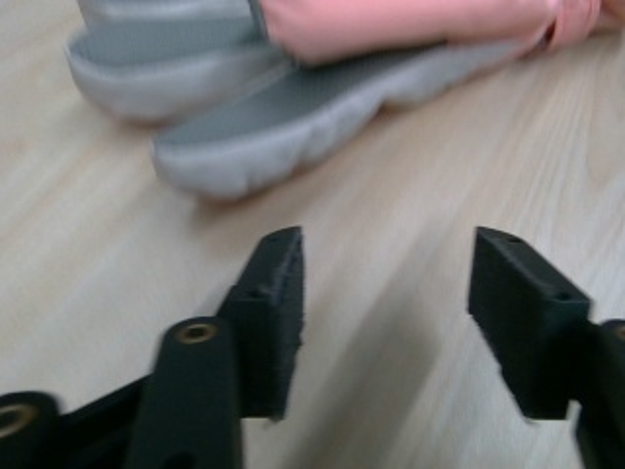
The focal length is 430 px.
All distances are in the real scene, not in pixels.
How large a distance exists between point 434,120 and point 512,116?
0.099 ft

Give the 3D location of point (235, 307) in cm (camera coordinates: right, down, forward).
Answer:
(-1.3, 1.2, 7.2)

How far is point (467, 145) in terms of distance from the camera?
5.74 inches

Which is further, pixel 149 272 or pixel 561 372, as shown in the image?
pixel 149 272

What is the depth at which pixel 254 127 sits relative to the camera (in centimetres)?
11.6

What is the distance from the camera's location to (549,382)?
2.66 inches

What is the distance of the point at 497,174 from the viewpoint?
0.463ft

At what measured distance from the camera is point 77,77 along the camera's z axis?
12.7 centimetres

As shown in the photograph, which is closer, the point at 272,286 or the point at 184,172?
the point at 272,286

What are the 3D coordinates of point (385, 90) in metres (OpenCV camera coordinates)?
(0.023, -0.045, 0.132)

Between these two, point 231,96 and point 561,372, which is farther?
point 231,96

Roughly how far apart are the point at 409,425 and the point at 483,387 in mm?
24

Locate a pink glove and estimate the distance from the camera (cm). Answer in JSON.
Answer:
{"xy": [383, 24], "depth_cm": 12.2}

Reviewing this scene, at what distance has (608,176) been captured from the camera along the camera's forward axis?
5.54 inches

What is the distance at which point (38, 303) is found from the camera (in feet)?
0.41

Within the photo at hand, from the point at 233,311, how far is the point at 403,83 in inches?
3.83

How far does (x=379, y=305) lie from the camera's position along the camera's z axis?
12.4cm

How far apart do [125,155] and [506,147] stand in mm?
130
